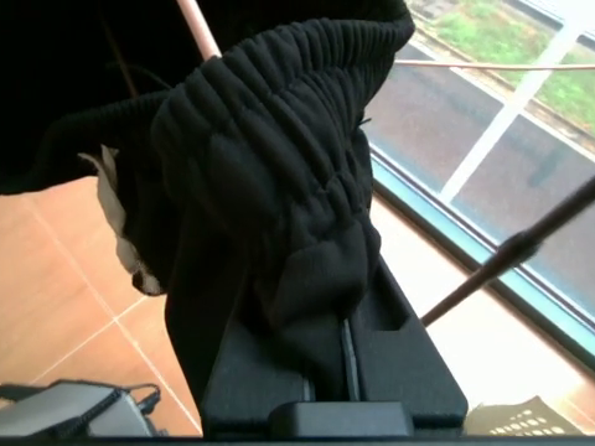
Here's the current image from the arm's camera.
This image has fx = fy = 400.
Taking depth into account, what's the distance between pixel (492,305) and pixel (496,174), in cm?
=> 40.2 cm
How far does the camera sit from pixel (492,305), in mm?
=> 1263 mm
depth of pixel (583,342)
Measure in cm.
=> 121.1 cm
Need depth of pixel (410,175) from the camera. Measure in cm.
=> 139.8 cm
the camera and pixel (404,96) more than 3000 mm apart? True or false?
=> false
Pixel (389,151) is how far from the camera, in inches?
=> 56.2 in
